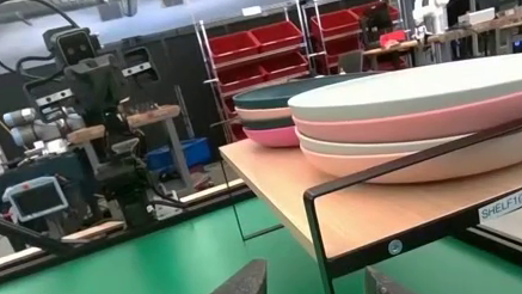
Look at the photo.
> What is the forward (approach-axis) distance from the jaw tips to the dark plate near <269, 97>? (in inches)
12.3
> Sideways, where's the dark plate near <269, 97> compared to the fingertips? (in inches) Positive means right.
-0.6
